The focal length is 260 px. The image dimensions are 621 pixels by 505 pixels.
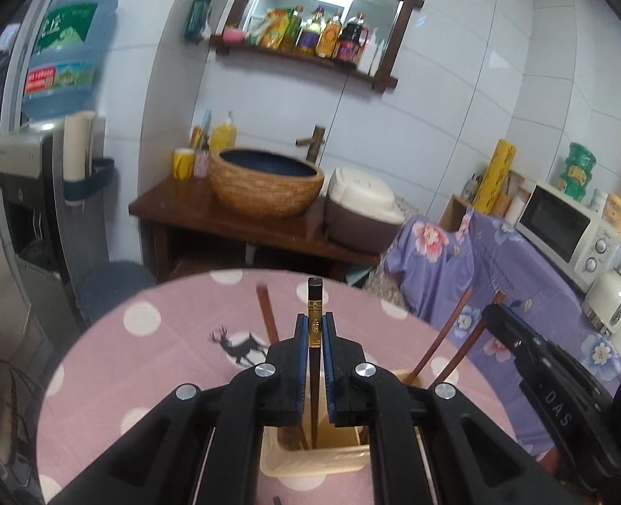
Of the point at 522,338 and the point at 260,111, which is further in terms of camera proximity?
the point at 260,111

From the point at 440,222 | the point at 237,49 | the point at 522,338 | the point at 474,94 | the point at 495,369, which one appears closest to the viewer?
the point at 522,338

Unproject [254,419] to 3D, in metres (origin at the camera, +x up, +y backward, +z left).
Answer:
(-0.043, -0.055, 0.015)

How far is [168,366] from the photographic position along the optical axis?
29.8 cm

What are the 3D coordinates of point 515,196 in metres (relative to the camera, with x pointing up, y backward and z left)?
(0.256, -0.861, -0.918)

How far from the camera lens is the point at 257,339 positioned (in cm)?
39.3

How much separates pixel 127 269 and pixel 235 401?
3.054ft

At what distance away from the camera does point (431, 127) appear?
0.981 metres

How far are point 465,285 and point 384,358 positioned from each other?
0.628 metres

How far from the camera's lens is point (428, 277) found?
74.4 cm

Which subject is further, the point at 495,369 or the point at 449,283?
the point at 449,283

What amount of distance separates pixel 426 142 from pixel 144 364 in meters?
1.257

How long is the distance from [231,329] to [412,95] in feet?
3.676

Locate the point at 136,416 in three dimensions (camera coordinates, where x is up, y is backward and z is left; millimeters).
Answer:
(-204, -217, 220)

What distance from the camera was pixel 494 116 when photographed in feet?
3.018

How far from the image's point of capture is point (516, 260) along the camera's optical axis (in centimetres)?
70.4

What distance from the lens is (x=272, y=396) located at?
2.64 inches

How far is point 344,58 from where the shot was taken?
28.69 inches

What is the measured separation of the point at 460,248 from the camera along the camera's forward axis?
0.801 meters

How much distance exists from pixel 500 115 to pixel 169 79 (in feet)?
4.878

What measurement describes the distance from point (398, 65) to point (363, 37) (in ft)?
0.718

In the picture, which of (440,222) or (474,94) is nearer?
(474,94)

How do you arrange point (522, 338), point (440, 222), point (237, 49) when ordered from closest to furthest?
1. point (522, 338)
2. point (237, 49)
3. point (440, 222)
